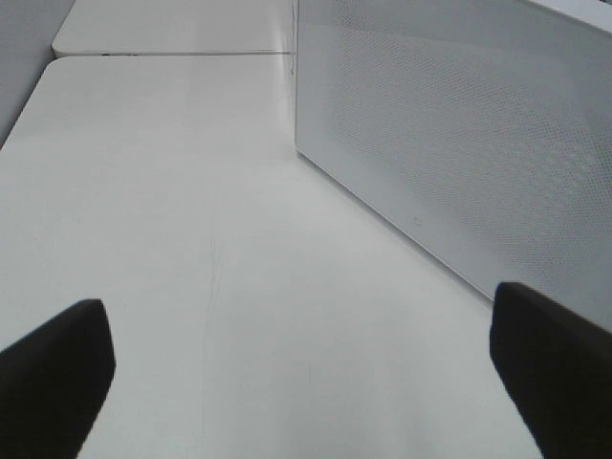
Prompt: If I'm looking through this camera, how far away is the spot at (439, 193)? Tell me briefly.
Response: About 39.9 cm.

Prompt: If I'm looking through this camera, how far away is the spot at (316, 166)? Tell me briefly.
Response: About 54.3 cm.

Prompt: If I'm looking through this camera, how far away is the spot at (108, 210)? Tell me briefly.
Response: About 49.5 cm.

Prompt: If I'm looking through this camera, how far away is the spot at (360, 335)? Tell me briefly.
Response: About 40.5 cm.

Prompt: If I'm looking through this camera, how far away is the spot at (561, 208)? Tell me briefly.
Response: About 31.7 cm.

